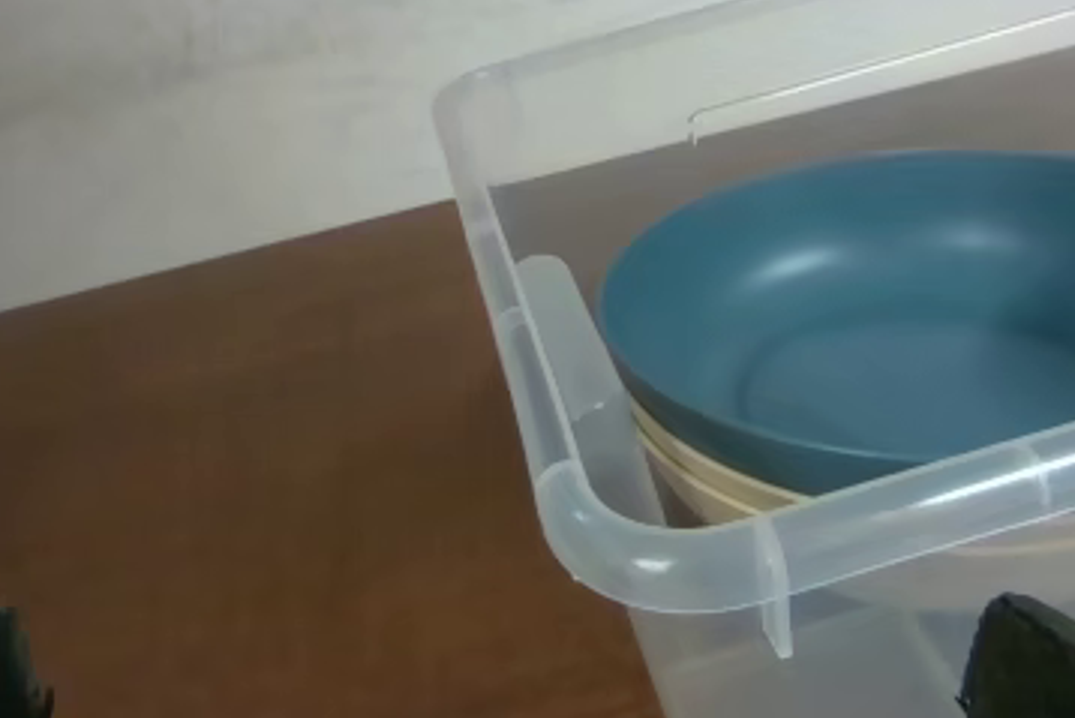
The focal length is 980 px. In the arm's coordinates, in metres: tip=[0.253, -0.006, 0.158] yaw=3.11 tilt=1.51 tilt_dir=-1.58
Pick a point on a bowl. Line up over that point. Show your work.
Bowl: pixel (893, 307)
Where the gripper would land: below the image
Offset right in the image ≈ 0.115 m
Offset up in the image ≈ 0.255 m
Image right, in the arm's axes = (cos(yaw), sin(yaw)) = (cos(3.11), sin(3.11)) = (-1.000, 0.032)
Image up, in the arm's axes = (-sin(yaw), cos(yaw)) = (-0.032, -1.000)
Move = offset right * image right + offset up * image up = 0.115 * (-1.000, 0.032) + 0.255 * (-0.032, -1.000) = (-0.123, -0.251) m
Target = tip + move = (0.253, -0.006) + (-0.123, -0.251) = (0.130, -0.257) m
Length of the move = sqrt((-0.123)^2 + (-0.251)^2) = 0.280 m
Lined up before the move (within 0.02 m)? 0.280 >= 0.02, so no
